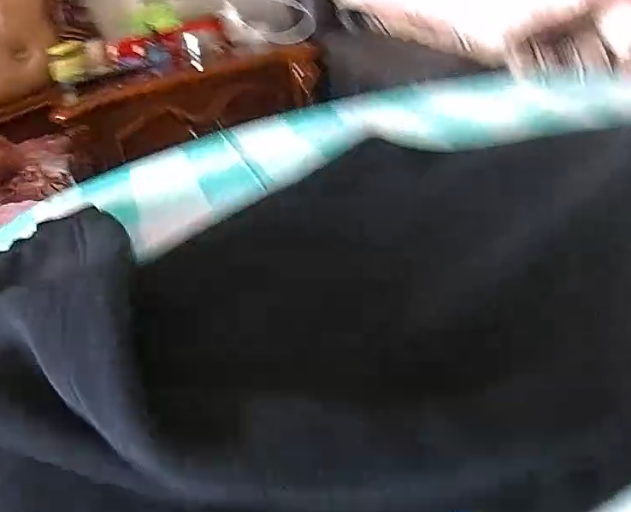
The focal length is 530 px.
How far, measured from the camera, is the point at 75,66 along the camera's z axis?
45.27 inches

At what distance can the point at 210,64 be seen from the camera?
1071mm

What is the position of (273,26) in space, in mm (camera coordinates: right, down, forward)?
(-90, -593, 1266)

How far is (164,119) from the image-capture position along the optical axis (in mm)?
1041

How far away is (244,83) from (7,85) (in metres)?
0.642

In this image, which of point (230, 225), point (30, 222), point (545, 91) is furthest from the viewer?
point (545, 91)

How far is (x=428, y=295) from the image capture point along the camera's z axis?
0.847 ft

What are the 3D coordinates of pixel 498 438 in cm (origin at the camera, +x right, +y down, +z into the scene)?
(6.9, 6.4, 18.0)

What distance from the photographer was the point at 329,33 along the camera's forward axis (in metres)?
1.184

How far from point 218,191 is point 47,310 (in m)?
0.236

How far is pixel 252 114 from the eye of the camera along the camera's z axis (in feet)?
3.688

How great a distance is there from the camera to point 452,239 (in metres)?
0.301

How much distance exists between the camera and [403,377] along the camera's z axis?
21.5 cm

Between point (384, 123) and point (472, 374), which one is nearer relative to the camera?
point (472, 374)

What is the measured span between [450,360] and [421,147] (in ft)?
0.665

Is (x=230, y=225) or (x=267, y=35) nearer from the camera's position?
(x=230, y=225)

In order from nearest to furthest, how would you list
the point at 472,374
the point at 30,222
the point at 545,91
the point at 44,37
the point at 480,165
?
the point at 472,374 < the point at 480,165 < the point at 30,222 < the point at 545,91 < the point at 44,37

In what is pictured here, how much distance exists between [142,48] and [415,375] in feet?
3.822

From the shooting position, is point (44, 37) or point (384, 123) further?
point (44, 37)

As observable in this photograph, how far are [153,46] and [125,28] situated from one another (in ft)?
0.847

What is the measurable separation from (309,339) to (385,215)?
0.368 ft

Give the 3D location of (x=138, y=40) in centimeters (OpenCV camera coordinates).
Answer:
(-39.6, -53.4, 114.4)

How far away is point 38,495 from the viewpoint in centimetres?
18.6
